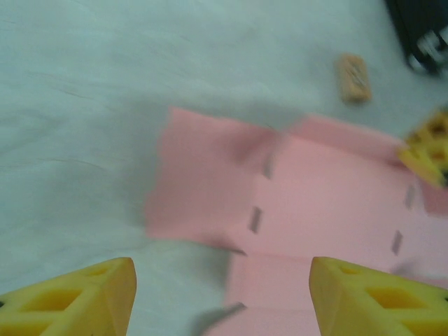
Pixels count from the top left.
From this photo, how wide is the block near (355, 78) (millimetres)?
36 mm
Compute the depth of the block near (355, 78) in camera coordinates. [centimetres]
31.9 cm
